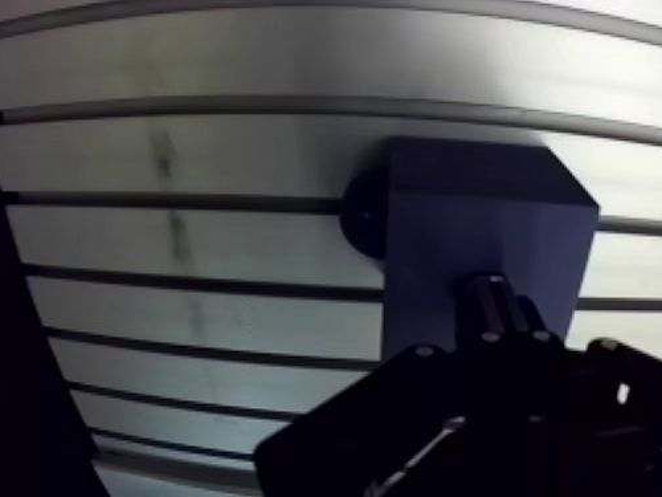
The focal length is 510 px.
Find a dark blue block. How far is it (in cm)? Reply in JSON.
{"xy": [490, 207], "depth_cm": 17.0}
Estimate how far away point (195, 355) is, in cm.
29.3
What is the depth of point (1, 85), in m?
0.204
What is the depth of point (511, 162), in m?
0.204
